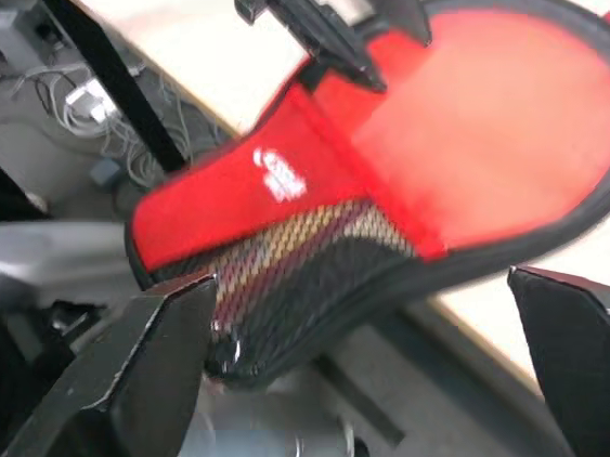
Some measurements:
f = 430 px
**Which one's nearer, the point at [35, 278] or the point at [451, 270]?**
The point at [451, 270].

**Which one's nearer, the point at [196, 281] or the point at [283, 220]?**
The point at [196, 281].

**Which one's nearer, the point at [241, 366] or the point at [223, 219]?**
The point at [241, 366].

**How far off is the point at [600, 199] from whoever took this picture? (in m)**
0.189 metres.

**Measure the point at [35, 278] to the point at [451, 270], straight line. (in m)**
0.375 metres.

